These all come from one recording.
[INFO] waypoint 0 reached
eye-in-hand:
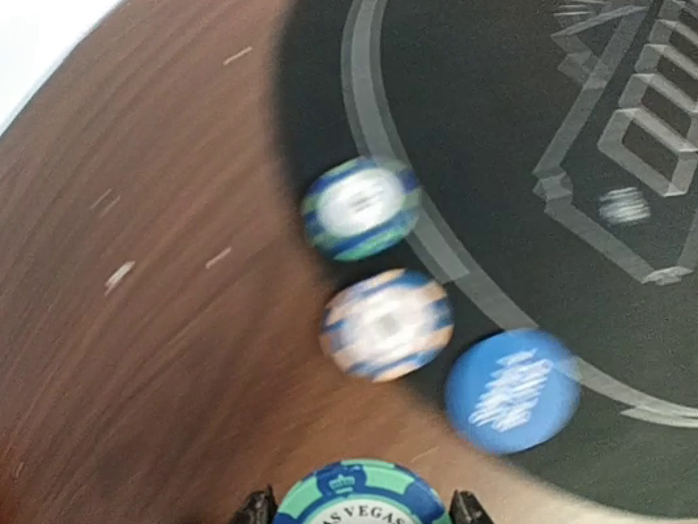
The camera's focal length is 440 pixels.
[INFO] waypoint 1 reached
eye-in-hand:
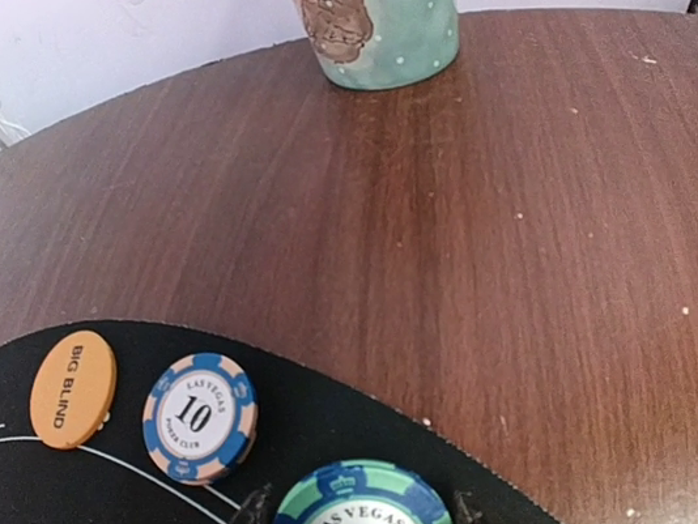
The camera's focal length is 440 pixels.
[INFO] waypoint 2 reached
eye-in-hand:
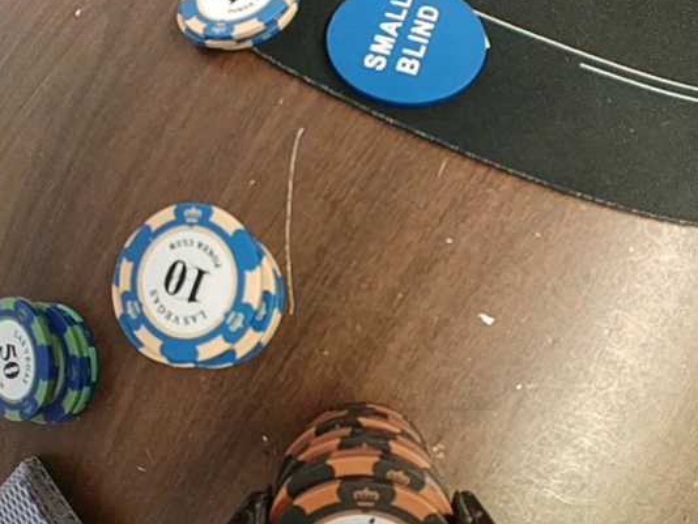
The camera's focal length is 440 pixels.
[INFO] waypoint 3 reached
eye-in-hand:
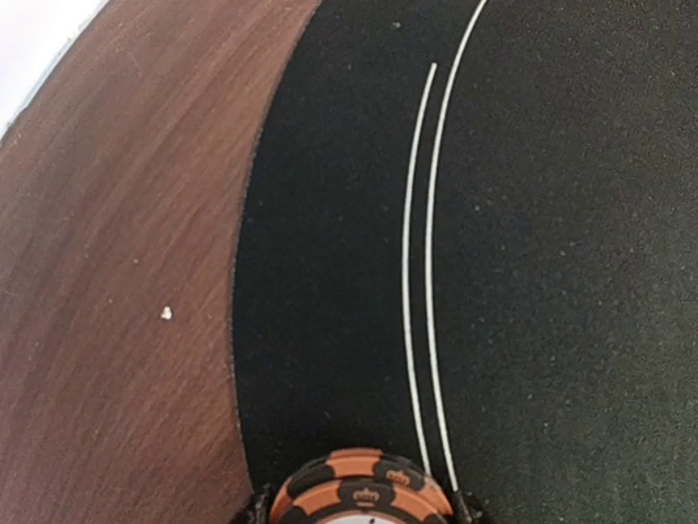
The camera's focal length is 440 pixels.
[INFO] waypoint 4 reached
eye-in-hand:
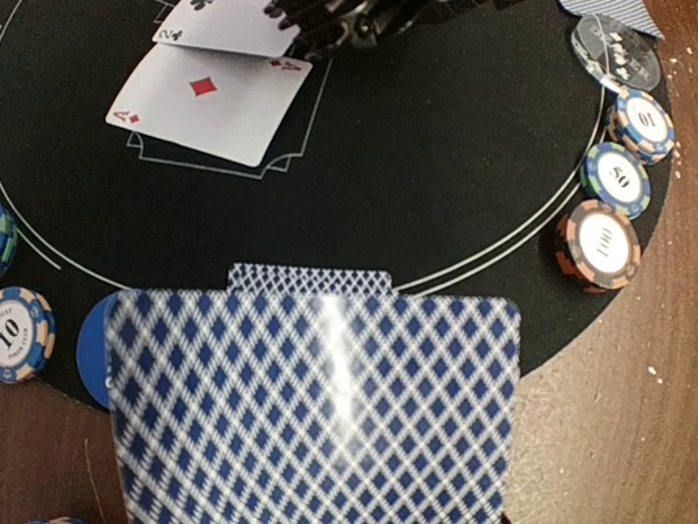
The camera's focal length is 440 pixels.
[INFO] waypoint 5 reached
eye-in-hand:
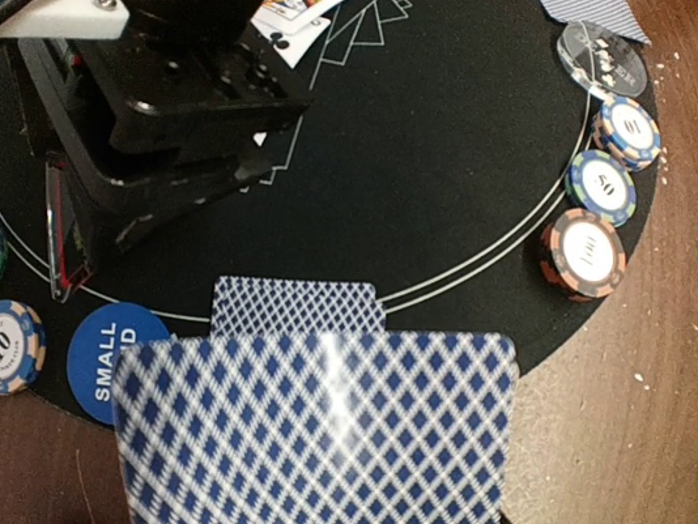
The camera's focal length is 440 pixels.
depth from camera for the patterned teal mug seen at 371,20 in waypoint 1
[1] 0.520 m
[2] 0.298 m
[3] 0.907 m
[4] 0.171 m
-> [4] 0.171 m
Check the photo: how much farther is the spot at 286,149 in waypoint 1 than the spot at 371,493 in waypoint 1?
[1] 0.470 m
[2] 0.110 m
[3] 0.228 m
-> [2] 0.110 m
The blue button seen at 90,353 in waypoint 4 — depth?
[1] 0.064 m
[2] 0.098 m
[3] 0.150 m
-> [3] 0.150 m
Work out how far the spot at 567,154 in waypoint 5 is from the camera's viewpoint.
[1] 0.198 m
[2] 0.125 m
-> [1] 0.198 m
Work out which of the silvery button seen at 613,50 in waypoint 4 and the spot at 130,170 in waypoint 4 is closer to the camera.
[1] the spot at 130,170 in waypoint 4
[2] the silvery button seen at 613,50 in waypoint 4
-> [1] the spot at 130,170 in waypoint 4
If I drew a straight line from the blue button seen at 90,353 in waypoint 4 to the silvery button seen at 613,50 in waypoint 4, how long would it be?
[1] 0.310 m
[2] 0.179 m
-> [1] 0.310 m
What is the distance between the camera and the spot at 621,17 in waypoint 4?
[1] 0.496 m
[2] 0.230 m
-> [2] 0.230 m
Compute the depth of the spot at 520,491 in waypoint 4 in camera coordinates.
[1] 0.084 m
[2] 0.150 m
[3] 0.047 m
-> [2] 0.150 m
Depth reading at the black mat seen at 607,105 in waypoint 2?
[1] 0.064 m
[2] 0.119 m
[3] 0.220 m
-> [2] 0.119 m
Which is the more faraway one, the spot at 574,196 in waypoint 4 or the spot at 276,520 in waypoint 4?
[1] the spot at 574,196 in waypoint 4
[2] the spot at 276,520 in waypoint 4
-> [1] the spot at 574,196 in waypoint 4
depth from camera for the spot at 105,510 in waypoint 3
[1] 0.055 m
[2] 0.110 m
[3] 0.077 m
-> [2] 0.110 m
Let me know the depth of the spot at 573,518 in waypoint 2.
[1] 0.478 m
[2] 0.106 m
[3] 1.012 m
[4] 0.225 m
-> [2] 0.106 m
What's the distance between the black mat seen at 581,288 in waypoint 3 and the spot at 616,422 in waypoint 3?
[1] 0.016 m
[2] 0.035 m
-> [2] 0.035 m
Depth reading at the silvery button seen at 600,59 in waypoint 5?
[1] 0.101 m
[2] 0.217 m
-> [2] 0.217 m
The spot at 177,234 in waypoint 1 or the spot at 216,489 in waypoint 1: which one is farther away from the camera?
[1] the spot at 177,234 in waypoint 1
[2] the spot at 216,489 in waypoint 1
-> [1] the spot at 177,234 in waypoint 1
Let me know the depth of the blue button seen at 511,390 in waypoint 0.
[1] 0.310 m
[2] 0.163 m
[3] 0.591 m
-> [2] 0.163 m
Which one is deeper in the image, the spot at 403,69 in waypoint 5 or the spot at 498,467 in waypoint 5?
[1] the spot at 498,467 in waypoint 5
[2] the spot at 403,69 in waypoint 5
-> [2] the spot at 403,69 in waypoint 5
